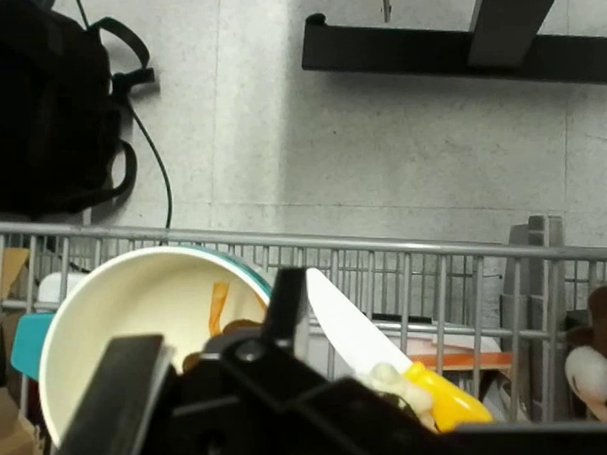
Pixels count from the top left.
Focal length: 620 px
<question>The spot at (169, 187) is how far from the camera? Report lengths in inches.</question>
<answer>Depth: 45.8 in.</answer>
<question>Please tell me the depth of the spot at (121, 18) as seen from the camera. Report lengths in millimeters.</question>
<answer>That's 1193 mm.</answer>
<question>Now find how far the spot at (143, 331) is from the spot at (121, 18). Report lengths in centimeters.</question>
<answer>97.1 cm or so.</answer>
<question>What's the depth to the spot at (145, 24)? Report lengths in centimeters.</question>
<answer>I'd estimate 118.2 cm.</answer>
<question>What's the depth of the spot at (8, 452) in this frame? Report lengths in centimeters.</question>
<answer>About 36.1 cm from the camera.</answer>
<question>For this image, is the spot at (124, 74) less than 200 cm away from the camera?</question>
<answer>Yes.</answer>
